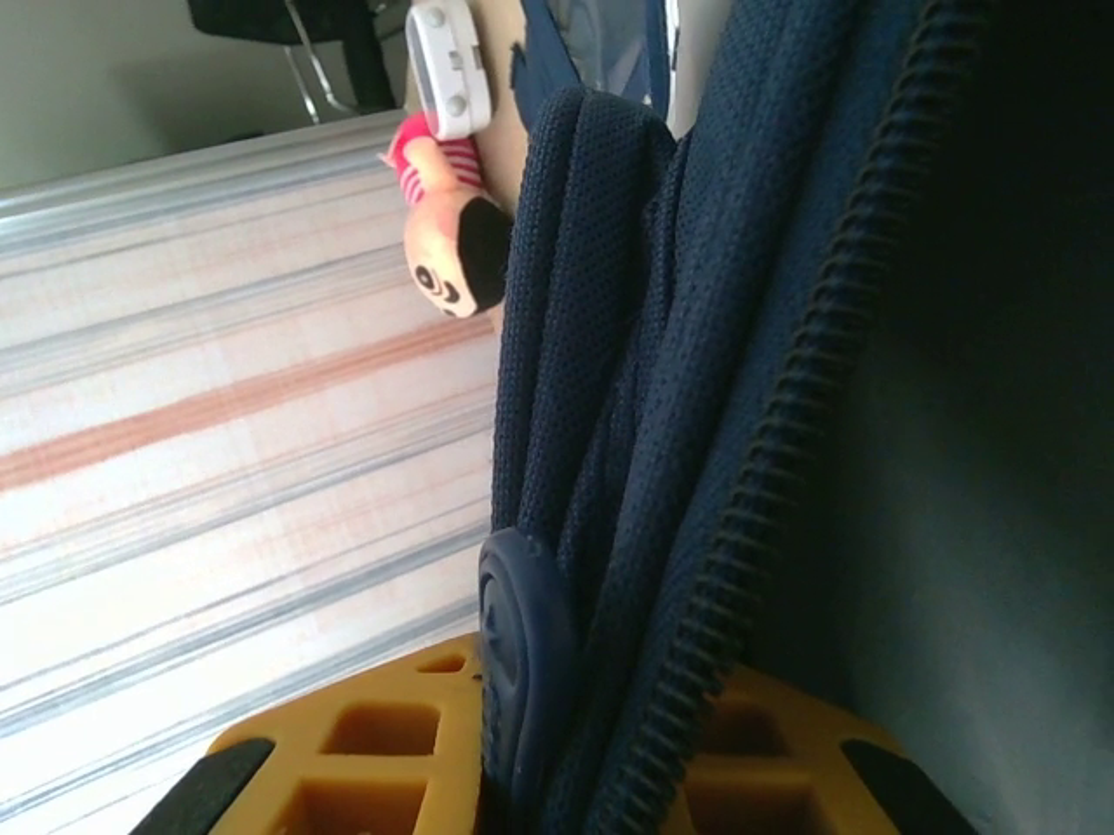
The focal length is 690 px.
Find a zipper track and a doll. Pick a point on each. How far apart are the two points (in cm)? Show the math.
Zipper track: pixel (714, 634), depth ≈ 5.3 cm
Doll: pixel (458, 233), depth ≈ 53.1 cm
Gap in the image plane ≈ 17.8 cm
Depth gap = 53.1 - 5.3 = 47.8 cm
Distance = √(gap in the image plane² + depth gap²) = √(17.8² + 47.8²) = 51.0 cm
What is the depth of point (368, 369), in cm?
76.5
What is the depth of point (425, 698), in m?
0.072
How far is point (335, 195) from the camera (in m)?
0.789
